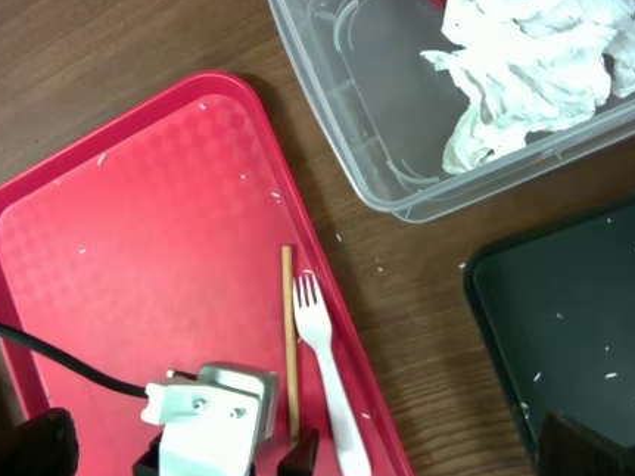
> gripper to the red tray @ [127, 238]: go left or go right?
left
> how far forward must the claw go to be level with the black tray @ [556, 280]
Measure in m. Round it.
~0.21 m
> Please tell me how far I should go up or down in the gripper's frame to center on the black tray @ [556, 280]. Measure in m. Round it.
0.08 m down
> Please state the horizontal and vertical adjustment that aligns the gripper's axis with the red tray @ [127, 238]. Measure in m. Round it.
0.15 m to the left, then 0.08 m down
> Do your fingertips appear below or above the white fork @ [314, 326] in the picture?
below
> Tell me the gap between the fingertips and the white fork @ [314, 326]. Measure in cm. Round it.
~26 cm
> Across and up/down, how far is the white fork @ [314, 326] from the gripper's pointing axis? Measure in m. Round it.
0.01 m to the right, then 0.12 m down
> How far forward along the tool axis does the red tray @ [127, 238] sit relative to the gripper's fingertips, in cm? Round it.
~30 cm
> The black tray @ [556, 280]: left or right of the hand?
right
